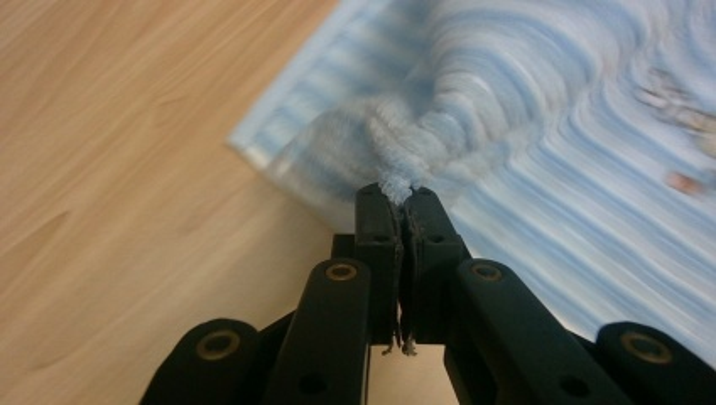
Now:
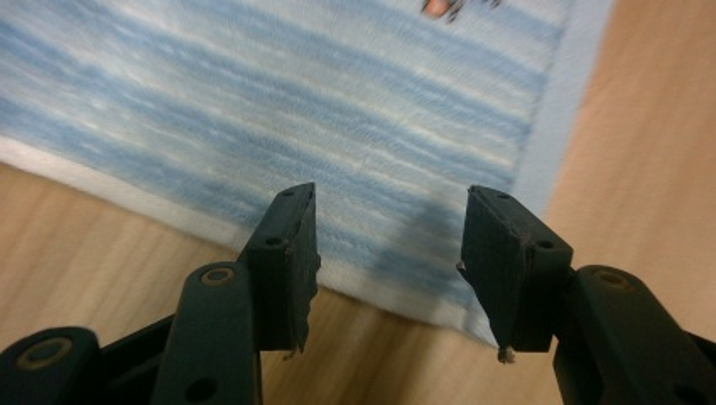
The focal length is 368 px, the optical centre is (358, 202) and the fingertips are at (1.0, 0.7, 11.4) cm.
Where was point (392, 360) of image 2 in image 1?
out of view
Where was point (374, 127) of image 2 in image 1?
[619, 249]
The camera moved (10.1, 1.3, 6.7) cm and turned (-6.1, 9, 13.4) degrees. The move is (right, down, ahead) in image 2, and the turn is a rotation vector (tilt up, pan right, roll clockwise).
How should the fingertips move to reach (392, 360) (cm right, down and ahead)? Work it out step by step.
Match in image 1: out of view, so can't triangulate
Estimated depth ~ 13.2 cm
Right of the camera = (x - centre x) * depth / focal length = (392 - 358) * 13.2 / 368 = 1.2 cm
Down from the camera = (y - centre y) * depth / focal length = (360 - 202) * 13.2 / 368 = 5.7 cm
Offset = (right, down, depth) - fingertips = (1.2, 5.7, 13.2) - (1.0, 0.7, 11.4) = (0.2, 5.0, 1.8) cm
Would closing now pinch that exact spot? no
